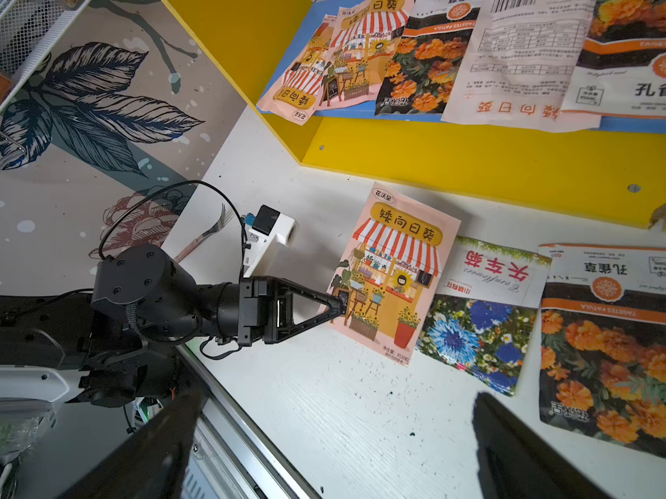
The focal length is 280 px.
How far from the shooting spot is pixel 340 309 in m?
0.319

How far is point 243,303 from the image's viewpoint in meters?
0.282

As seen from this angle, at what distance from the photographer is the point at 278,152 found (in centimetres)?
59.1

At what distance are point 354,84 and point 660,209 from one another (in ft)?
1.117

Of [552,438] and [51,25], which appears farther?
[51,25]

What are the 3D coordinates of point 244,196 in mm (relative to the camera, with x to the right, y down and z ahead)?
(-188, -104, 590)

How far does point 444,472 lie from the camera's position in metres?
0.294

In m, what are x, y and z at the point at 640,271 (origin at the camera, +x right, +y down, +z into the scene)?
(0.304, 0.021, 0.279)

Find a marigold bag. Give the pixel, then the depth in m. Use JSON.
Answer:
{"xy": [613, 358], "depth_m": 0.267}

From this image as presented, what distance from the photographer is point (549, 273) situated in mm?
310

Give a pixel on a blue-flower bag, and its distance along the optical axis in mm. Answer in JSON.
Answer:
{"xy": [479, 336], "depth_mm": 319}

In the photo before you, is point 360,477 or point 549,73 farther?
point 360,477

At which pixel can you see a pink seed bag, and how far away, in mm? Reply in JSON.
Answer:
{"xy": [397, 277], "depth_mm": 333}

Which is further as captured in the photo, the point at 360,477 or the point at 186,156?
the point at 186,156

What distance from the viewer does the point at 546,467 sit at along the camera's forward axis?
6.4 cm

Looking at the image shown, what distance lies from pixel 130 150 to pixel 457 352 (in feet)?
2.393

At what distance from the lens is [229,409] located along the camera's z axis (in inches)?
16.84

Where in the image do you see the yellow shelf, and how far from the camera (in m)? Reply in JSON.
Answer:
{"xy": [492, 164], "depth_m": 0.374}

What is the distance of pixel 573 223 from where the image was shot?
31.9 cm

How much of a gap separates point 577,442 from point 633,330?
0.112 m

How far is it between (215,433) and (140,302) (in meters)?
0.281
